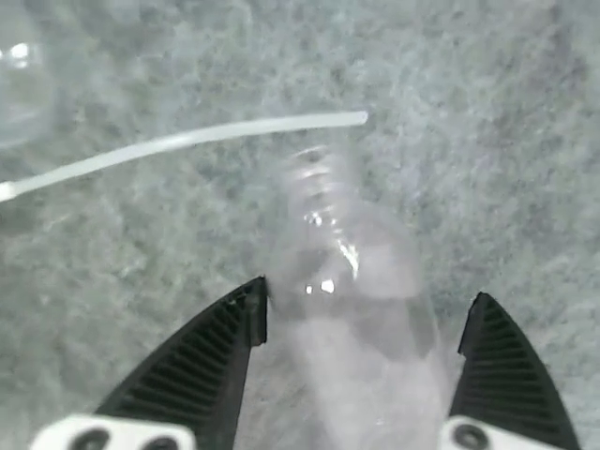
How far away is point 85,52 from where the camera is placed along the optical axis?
108mm

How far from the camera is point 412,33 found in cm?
11.5

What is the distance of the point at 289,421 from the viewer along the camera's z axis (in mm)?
162

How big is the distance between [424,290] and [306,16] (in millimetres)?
93

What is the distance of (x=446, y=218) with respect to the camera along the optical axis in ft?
0.448

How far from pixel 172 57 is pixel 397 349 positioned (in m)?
0.115

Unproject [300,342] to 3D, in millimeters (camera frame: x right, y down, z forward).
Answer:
(-3, 41, 148)

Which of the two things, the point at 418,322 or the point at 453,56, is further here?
the point at 418,322

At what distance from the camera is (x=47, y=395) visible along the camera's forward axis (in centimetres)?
14.6

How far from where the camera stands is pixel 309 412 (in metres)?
0.161

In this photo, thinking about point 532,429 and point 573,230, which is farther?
point 573,230

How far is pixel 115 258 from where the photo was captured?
0.423 ft

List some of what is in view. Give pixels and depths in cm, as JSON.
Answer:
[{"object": "capless bottle", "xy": [352, 282], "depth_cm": 14.0}]

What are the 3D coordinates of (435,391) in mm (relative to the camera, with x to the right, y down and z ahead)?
(44, 58, 148)

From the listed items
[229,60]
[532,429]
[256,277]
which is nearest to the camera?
[532,429]

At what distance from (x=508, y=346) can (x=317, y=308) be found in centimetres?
6.2

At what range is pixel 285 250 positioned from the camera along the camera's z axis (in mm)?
134

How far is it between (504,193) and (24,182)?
5.61 inches
